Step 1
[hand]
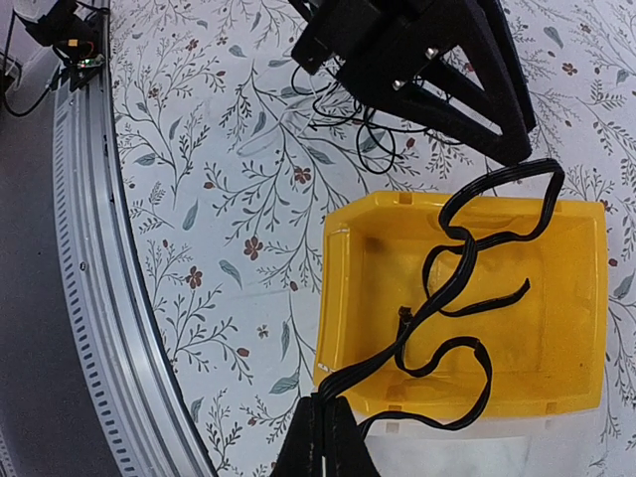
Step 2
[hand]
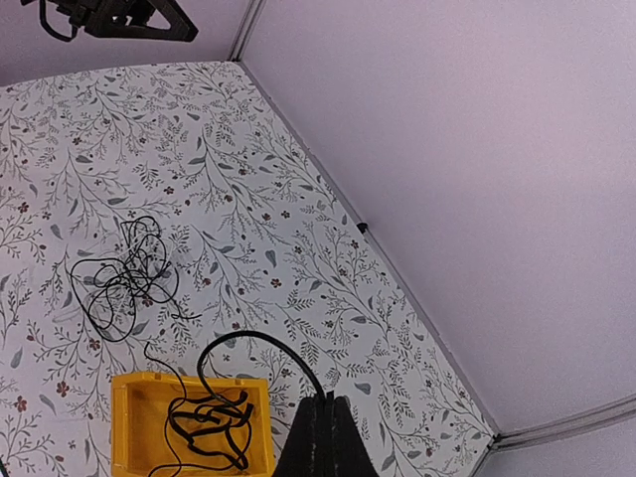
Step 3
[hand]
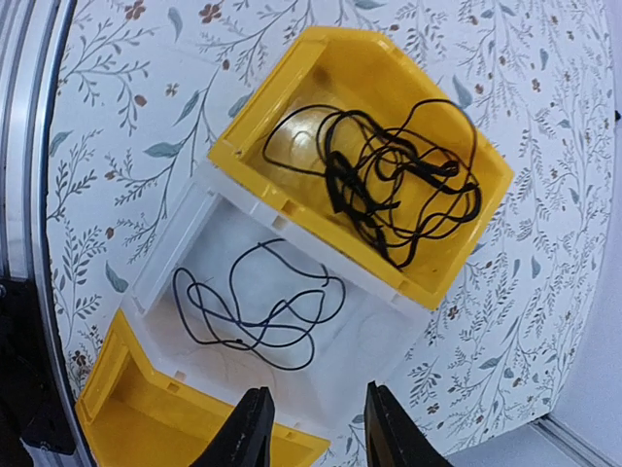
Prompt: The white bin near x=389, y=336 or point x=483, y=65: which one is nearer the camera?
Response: the white bin near x=389, y=336

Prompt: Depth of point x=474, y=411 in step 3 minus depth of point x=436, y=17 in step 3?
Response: ~10.2 centimetres

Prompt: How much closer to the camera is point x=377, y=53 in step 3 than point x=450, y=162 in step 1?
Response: 7.5 centimetres

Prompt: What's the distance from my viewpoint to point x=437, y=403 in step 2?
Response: ~53.7 centimetres

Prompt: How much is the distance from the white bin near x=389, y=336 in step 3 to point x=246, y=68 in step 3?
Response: ~22.1 centimetres

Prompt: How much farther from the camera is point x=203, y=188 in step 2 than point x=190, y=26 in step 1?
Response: 19.2 centimetres

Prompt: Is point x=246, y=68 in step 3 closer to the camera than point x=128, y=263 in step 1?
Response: yes

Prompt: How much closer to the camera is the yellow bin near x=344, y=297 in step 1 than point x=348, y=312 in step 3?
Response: 6.8 centimetres

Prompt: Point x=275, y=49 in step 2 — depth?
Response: ~75.9 centimetres

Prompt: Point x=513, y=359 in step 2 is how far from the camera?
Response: ~53.3 centimetres

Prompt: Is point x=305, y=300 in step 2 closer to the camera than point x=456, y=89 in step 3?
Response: no

